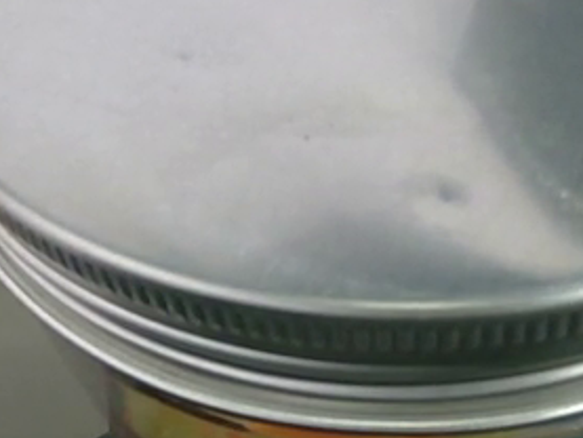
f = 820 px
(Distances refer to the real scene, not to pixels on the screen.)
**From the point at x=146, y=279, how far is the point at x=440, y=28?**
about 3.0 cm

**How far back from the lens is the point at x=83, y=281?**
about 5.5 cm

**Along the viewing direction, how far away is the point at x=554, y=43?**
about 6.2 cm

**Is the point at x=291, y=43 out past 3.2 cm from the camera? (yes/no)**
yes

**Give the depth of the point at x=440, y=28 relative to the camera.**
about 6.4 cm

